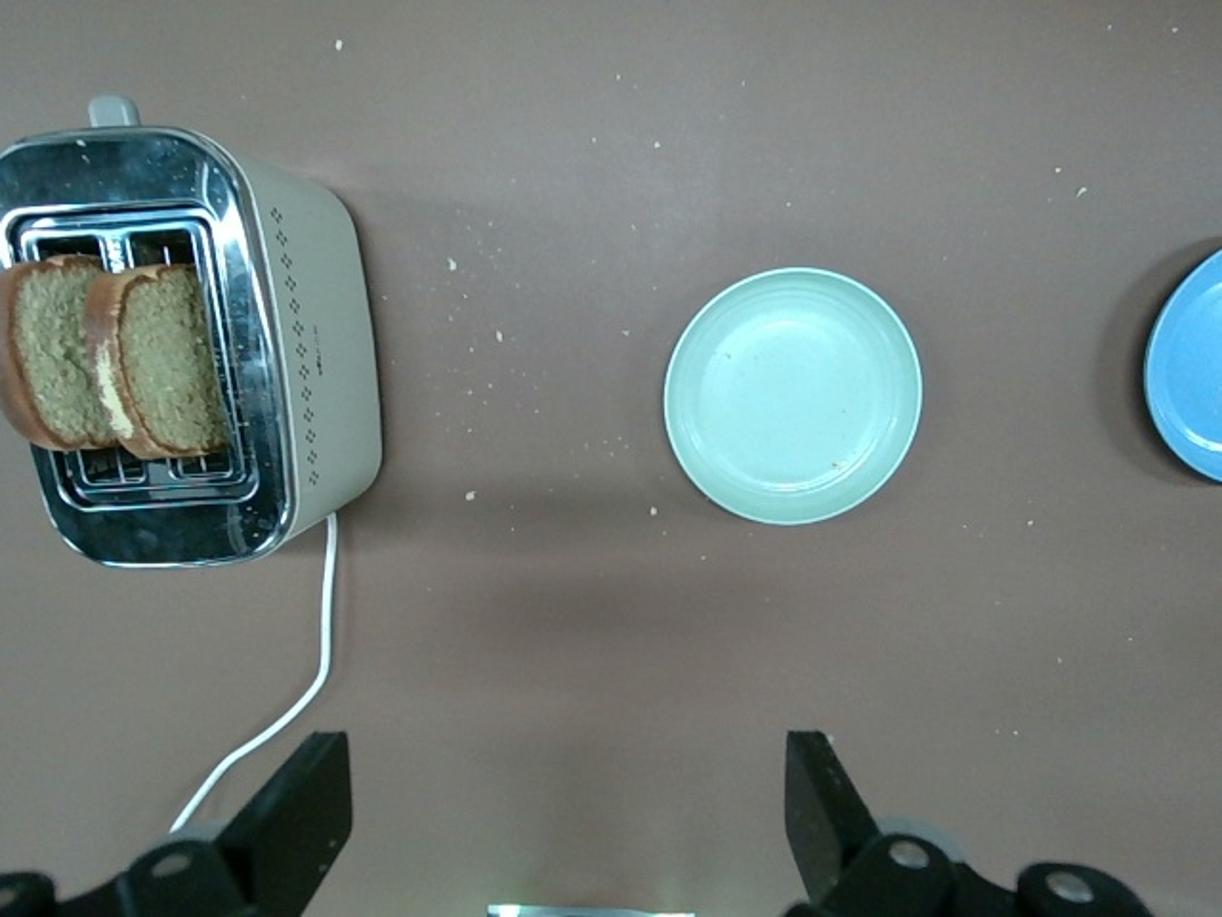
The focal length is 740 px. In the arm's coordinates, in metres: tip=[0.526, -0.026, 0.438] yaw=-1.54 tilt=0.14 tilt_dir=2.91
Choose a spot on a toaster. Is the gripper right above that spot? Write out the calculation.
Toaster: pixel (125, 191)
Where the gripper would land: (624, 422)
Error right in the picture ≈ -0.260 m
Error up in the picture ≈ 0.159 m
Picture right, in the arm's axes = (cos(yaw), sin(yaw)) = (cos(-1.54), sin(-1.54)) = (0.031, -1.000)
Picture up, in the arm's axes = (-sin(yaw), cos(yaw)) = (1.000, 0.031)
Move = error right × picture right + error up × picture up = -0.260 × (0.031, -1.000) + 0.159 × (1.000, 0.031) = (0.151, 0.265) m
New position = tip + move = (0.526, -0.026) + (0.151, 0.265) = (0.677, 0.239) m
Length of the move = √(0.151² + 0.265²) = 0.305 m
Lined up (within 0.02 m)? 0.305 ≥ 0.02, so no
